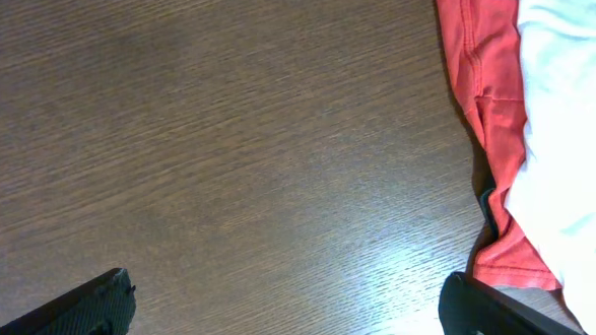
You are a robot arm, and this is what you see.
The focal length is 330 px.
Along the camera's viewing axis, the spot at pixel column 427, row 177 is 0.241 metres out.
Taking depth into account, the spot at pixel column 422, row 102 and the spot at pixel column 474, row 254 are 0.123 metres apart.
The 3D distance between the spot at pixel column 427, row 177 and the spot at pixel column 488, row 200 comes to 0.049 metres.
The z-distance from the camera to the spot at pixel column 474, row 254 is 0.255 metres.
From where the picture was taken, the spot at pixel column 226, row 249 is about 0.224 metres away.
In this image, the depth of the spot at pixel column 488, row 200 is roughly 0.245 metres.
The actual distance between the spot at pixel column 397, row 63 and the spot at pixel column 226, row 249 is close to 0.173 metres.
